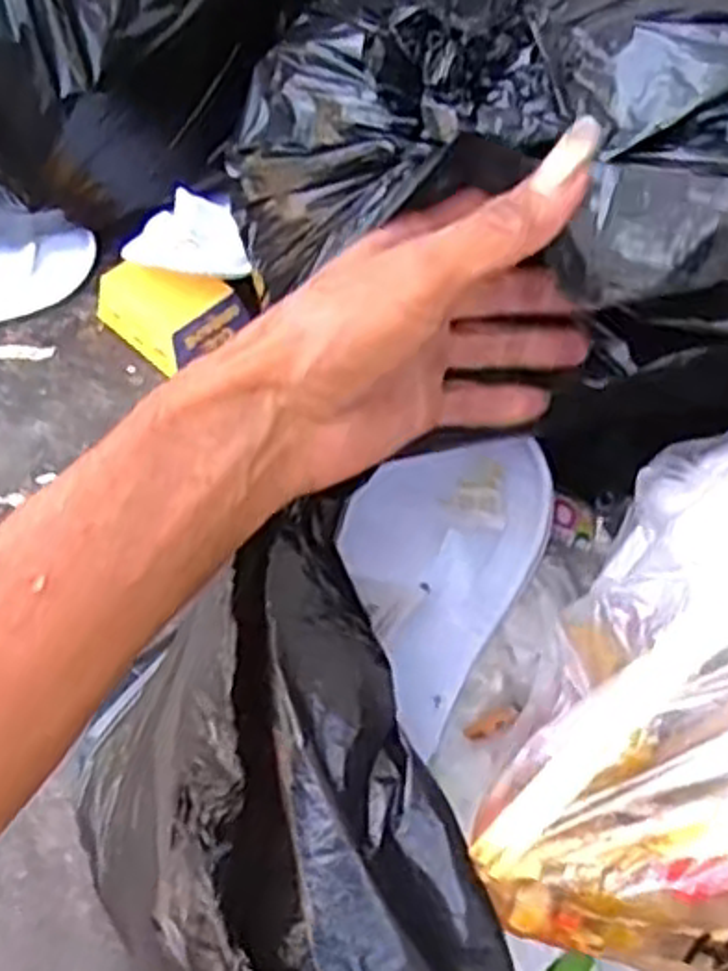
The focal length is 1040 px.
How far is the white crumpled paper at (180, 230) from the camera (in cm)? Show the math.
Opposite edges: (122, 249), (251, 271)
True size ~ 10.9 cm
Size in the image = sqrt((251 - 122)**2 + (271 - 249)**2) = 131 px
Distance = focal length * true size / size in the image = 1040 * 10.9 / 131 = 86.5 cm
